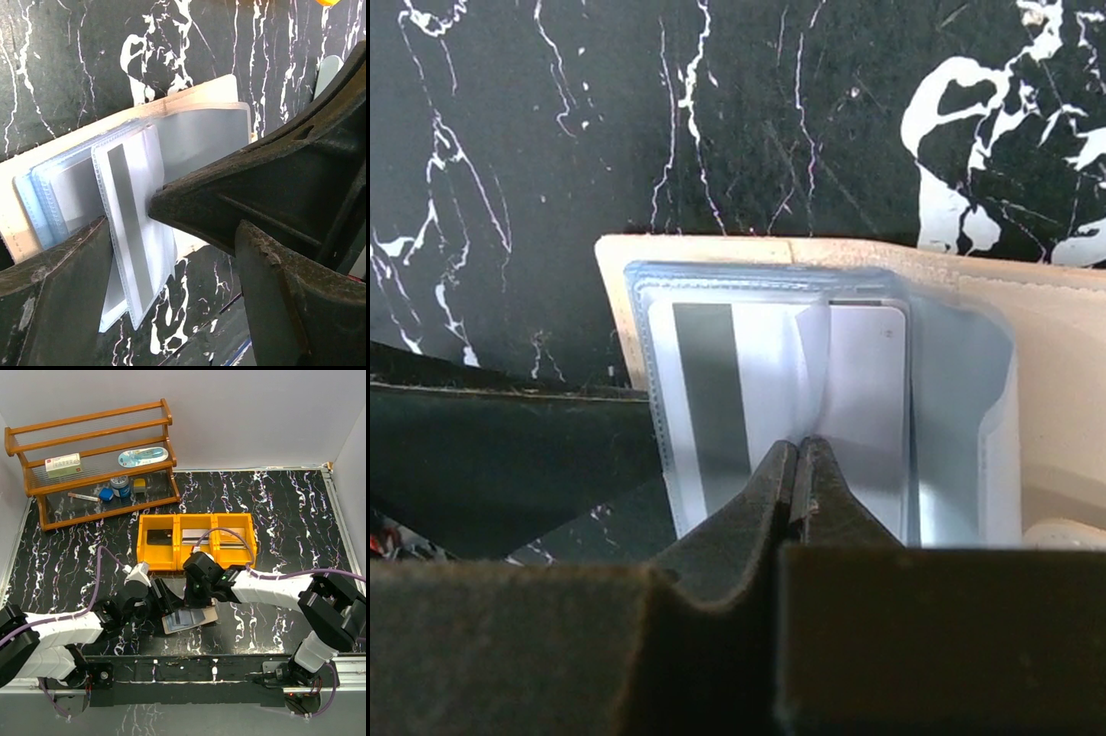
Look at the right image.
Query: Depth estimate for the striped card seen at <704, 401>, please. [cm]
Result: 15.3 cm
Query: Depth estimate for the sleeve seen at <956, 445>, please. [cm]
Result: 13.6 cm
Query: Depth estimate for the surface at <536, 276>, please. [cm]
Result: 20.9 cm
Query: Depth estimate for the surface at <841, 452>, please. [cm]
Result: 14.8 cm
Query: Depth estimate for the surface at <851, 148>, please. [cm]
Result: 13.3 cm
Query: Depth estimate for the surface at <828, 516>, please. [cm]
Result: 9.5 cm
